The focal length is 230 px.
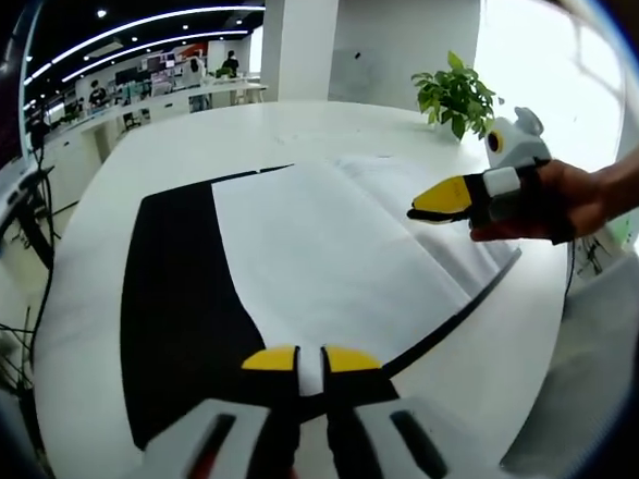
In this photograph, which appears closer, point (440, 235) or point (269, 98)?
point (440, 235)

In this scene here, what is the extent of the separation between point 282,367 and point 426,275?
0.16 metres

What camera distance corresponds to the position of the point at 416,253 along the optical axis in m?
0.22

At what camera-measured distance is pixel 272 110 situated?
726mm

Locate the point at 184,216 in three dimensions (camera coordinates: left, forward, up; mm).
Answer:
(160, 238, 28)

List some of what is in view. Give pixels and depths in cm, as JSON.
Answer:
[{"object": "potted plant", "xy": [455, 89], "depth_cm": 62.0}]

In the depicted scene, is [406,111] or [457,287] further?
[406,111]

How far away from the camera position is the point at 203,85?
2183mm

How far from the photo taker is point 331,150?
1.410ft

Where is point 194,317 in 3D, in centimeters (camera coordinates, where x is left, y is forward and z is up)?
(9.5, 14.9, -5.9)

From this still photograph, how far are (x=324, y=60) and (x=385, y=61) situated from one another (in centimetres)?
79.0

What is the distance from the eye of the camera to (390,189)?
0.31 metres

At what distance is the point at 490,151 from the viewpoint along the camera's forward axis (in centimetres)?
19.5

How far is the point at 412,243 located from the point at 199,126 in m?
0.65

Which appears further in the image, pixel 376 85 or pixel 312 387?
pixel 376 85

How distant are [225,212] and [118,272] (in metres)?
0.14

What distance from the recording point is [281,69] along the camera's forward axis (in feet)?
6.90

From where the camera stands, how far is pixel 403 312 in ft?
0.55
